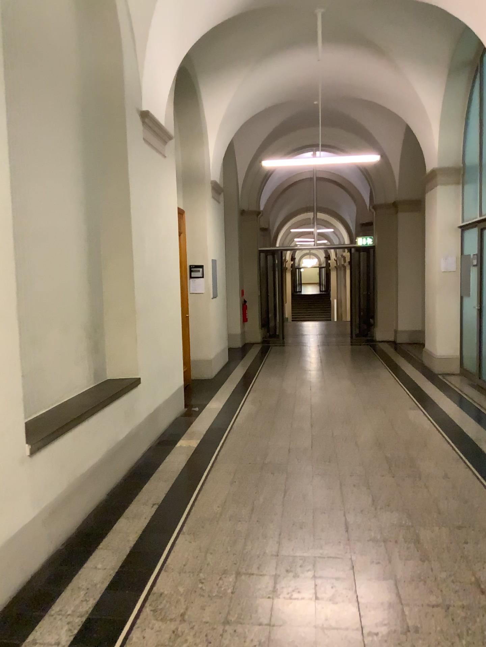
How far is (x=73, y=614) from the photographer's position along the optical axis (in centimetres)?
249

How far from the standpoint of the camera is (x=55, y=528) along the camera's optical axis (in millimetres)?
3107

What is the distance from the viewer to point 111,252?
4539 mm

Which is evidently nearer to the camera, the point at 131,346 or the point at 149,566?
the point at 149,566

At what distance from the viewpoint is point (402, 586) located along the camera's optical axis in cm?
265

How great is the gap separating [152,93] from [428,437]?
4.04 meters

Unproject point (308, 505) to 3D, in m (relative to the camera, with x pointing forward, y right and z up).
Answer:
(3.58, 0.45, -1.26)

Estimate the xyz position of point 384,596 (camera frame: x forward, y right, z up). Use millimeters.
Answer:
(2568, 683, -1341)

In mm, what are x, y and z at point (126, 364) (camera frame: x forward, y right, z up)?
(4613, -991, -409)

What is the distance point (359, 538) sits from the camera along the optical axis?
312cm

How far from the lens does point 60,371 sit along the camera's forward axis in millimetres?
3705

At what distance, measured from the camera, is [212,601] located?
255 cm

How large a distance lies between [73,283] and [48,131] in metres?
1.08

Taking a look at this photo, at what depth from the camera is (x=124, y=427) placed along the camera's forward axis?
437 centimetres

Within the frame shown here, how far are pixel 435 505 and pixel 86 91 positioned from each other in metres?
4.07

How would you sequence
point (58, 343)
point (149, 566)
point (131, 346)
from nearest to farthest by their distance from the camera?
point (149, 566) → point (58, 343) → point (131, 346)

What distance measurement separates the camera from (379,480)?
3.96 metres

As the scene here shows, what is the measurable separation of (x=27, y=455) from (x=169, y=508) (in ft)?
3.82

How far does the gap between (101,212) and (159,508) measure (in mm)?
2420

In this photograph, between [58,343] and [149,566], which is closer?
[149,566]

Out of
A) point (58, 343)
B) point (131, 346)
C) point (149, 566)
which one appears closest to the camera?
point (149, 566)

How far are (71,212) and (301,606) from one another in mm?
3016
